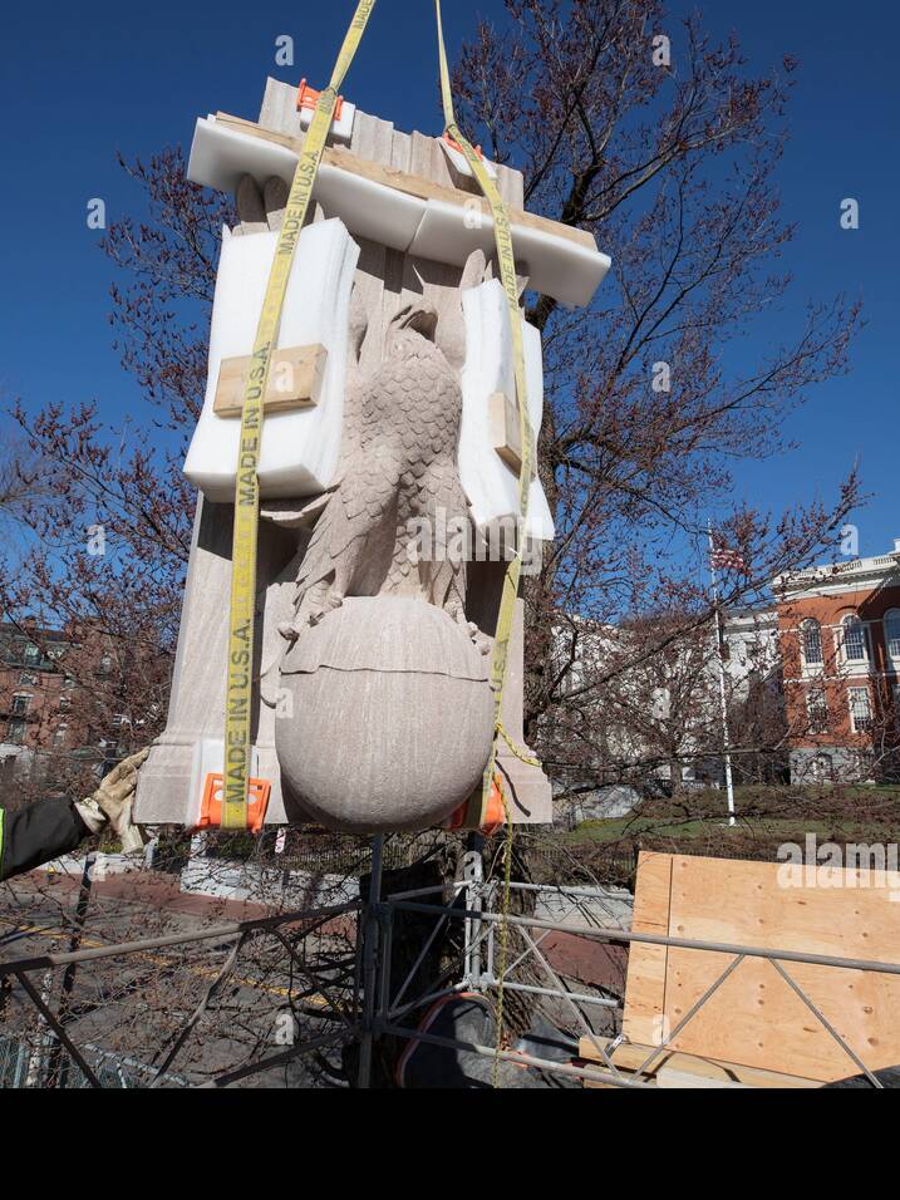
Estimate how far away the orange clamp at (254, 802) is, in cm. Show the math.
Edge pixels: (199, 799), (268, 808)
True size ≈ 21.9 cm
Size in pixels = √((268 − 199)² + (808 − 799)²) = 70 px
Focal length ≈ 700 px
Depth = focal length × true size / size in pixels = 700 × 21.9 / 70 = 219.0 cm
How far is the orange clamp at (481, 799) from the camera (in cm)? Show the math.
Edge pixels: (501, 775), (451, 832)
True size ≈ 27.9 cm
Size in pixels = √((501 − 451)² + (832 − 775)²) = 76 px
Depth = focal length × true size / size in pixels = 700 × 27.9 / 76 = 257.0 cm
